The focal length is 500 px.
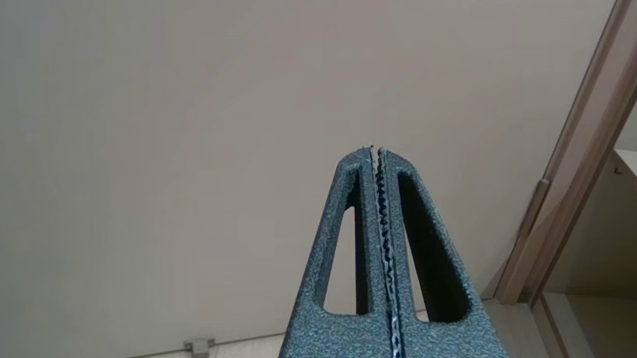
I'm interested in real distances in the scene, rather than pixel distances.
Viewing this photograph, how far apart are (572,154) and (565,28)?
0.22 metres

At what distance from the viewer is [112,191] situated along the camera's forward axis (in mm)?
661

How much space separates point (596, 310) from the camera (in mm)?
984

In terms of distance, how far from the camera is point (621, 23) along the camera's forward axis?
2.182 ft

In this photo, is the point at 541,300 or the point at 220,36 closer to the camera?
the point at 220,36

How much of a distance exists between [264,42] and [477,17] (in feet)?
0.89

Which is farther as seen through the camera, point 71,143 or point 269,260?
point 269,260

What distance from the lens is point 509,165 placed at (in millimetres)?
806

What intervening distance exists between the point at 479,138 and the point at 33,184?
61.8 cm

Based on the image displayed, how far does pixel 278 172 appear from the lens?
0.71 m

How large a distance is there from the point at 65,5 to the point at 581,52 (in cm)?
65.7

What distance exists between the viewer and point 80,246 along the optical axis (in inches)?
27.35

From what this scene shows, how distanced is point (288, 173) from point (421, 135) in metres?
0.20

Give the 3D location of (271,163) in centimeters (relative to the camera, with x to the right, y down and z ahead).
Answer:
(-6.3, -2.2, 69.5)

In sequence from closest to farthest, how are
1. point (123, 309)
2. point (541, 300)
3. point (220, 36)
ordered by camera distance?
1. point (220, 36)
2. point (123, 309)
3. point (541, 300)

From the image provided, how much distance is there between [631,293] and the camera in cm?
101.0

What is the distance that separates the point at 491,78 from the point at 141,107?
1.524 ft

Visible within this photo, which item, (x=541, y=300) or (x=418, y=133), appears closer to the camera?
(x=418, y=133)

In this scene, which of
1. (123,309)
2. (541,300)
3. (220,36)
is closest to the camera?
(220,36)

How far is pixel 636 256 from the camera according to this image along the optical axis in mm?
938

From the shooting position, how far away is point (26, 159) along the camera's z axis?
0.61 meters

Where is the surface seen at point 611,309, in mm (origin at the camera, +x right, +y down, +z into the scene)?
(594, 263, 989)

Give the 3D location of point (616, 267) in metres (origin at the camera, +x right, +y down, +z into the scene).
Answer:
(0.586, 0.173, 0.963)
